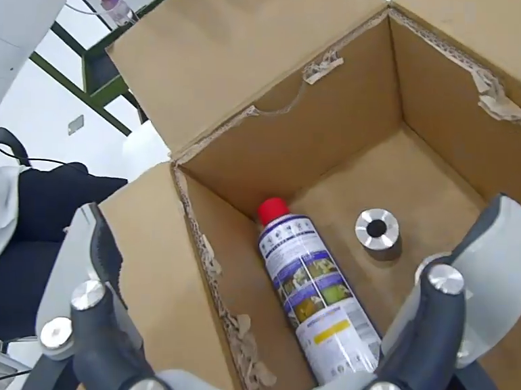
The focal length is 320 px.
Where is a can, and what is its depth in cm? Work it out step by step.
Position in the image: (311, 294)
Endpoints: (282, 302), (342, 274)
Apparent span = sqrt((342 - 282)**2 + (302 - 274)**2) = 66 px
Real span ~ 5.9 cm
Depth = focal length * real span / apparent span = 320 * 5.9 / 66 = 28.6 cm
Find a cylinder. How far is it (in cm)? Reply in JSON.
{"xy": [376, 234], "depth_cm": 30.3}
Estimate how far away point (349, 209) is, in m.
0.361
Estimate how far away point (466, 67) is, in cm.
21.0
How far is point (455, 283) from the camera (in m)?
0.070
